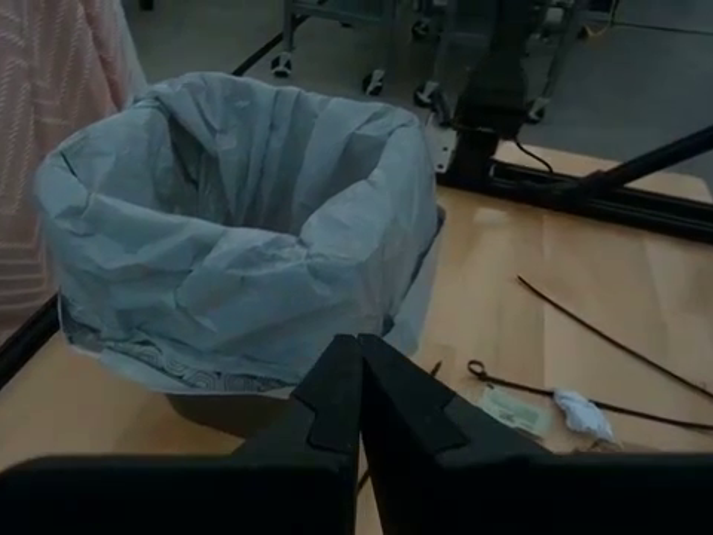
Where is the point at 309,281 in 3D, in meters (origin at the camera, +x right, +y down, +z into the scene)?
(-0.021, 0.006, 0.210)

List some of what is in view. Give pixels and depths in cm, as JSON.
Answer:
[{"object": "light grey bag", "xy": [235, 237], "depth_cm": 21.3}]

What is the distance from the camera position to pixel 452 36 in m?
2.54

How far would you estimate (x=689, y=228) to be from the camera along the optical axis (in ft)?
2.22

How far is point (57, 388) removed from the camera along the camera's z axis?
0.41 meters

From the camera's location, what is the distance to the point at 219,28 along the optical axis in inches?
123.15

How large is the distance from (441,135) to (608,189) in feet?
0.81

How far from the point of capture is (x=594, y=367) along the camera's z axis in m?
0.49

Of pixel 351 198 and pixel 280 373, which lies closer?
pixel 351 198

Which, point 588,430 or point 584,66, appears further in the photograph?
point 584,66

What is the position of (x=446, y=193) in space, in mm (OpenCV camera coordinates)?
(128, -106, 707)

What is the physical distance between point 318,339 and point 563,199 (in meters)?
0.56

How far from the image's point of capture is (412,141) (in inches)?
11.91

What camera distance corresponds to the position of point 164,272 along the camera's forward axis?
23.0cm

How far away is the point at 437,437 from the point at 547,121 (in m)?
2.83

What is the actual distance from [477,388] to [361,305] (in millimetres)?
279

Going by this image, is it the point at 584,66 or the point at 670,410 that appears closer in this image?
the point at 670,410

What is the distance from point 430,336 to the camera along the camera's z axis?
1.656ft
